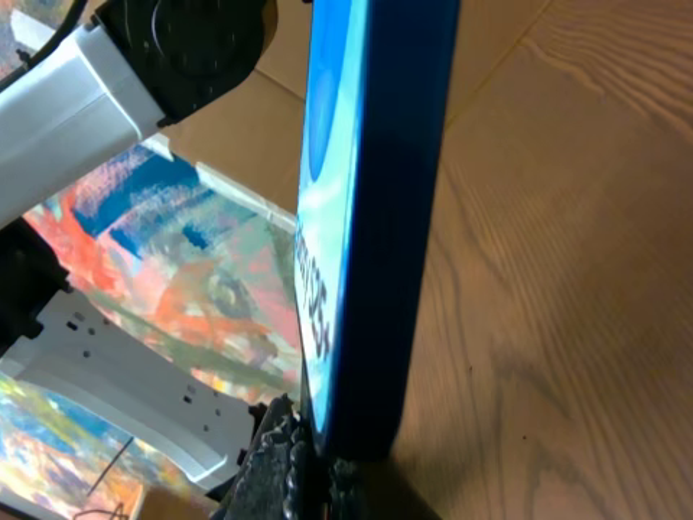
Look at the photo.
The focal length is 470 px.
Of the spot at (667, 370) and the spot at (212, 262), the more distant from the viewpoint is the spot at (212, 262).
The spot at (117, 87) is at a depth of 21 centimeters.
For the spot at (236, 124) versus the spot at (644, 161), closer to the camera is the spot at (644, 161).
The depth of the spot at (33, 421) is 133 centimeters.
